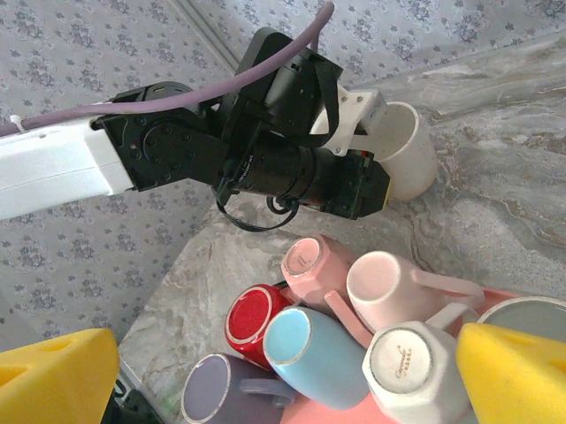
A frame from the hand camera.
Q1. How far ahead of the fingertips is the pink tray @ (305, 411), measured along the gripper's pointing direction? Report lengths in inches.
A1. 7.1

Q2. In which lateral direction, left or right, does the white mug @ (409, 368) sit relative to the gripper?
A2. right

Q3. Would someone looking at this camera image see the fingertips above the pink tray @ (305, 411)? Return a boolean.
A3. true

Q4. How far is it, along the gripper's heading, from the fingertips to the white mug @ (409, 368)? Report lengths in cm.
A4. 9.7

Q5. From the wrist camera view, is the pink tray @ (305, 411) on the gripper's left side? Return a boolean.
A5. false

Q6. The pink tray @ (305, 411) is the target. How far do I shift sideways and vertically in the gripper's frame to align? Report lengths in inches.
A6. 0.9 to the right and 11.3 down

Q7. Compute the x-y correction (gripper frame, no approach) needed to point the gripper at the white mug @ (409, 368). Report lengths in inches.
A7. 3.4 to the right and 5.0 down

